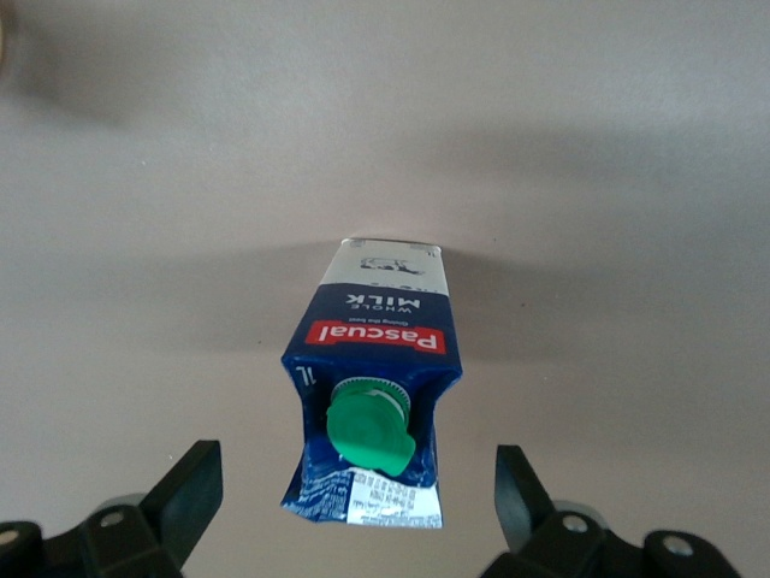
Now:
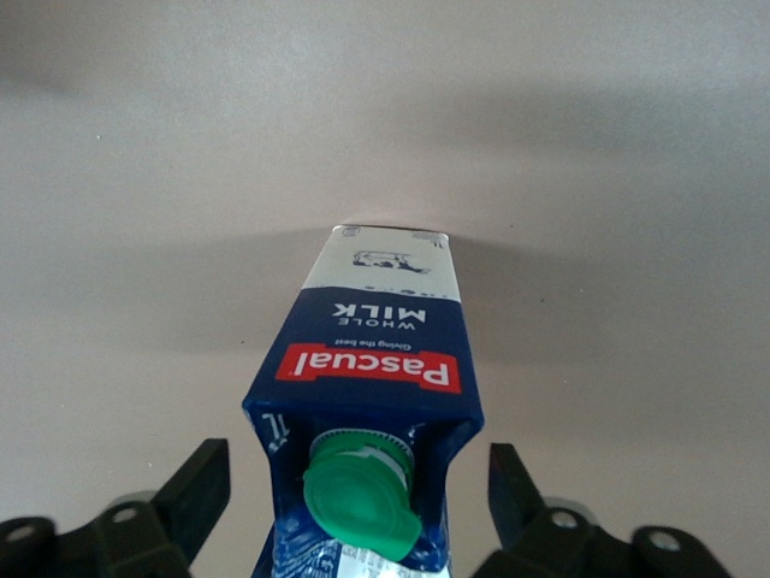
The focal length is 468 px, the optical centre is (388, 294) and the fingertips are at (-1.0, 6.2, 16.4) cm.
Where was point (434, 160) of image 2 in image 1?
[429, 184]
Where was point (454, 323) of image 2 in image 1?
[442, 309]
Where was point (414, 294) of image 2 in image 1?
[411, 289]
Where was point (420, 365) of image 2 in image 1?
[415, 335]
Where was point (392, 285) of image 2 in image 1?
[393, 282]
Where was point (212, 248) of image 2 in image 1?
[236, 258]
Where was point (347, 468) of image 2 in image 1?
[360, 403]
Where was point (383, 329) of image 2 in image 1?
[386, 312]
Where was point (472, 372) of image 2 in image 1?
[454, 340]
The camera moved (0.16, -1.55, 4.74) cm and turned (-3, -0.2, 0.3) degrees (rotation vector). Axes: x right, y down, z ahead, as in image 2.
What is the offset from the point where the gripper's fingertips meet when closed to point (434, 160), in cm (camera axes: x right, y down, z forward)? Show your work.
In image 1: (429, 184)
Lens distortion: small
With the camera's turn undone = (429, 184) rotated by (3, 0.2, -0.3) degrees = (431, 158)
Shift in x = 431 - 434 = -3 px, too small to triangulate
Depth by eye ≈ 28.5 cm
Right of the camera = (x - centre x) × depth / focal length = (434 - 388) × 28.5 / 468 = 2.8 cm
Down from the camera = (y - centre y) × depth / focal length = (160 - 294) × 28.5 / 468 = -8.2 cm
Offset = (right, down, depth) - fingertips = (2.8, -8.2, 28.5) - (-1.0, 6.2, 16.4) = (3.8, -14.4, 12.1) cm
Between the fingers? no
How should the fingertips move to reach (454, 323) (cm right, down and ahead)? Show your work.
In image 1: (442, 309)
Lens distortion: small
With the camera's turn undone = (442, 309) rotated by (3, 0.2, -0.3) degrees = (444, 284)
Shift in y = 284 - 323 = -39 px
Pixels from centre = 284 - 294 = -10 px
Depth = (focal length × move down - pixels from centre × move ahead) / shift = (468 × (-1.55) - (-10) × 4.74) / (-39) = (-725.4 - (-47.4)) / (-39) = -678 / (-39) = 17.4 cm
Right of the camera = (x - centre x) × depth / focal length = (454 - 388) × 17.4 / 468 = 2.5 cm
Down from the camera = (y - centre y) × depth / focal length = (323 - 294) × 17.4 / 468 = 1.1 cm
Offset = (right, down, depth) - fingertips = (2.5, 1.1, 17.4) - (-1.0, 6.2, 16.4) = (3.5, -5.1, 1.0) cm
Between the fingers? no
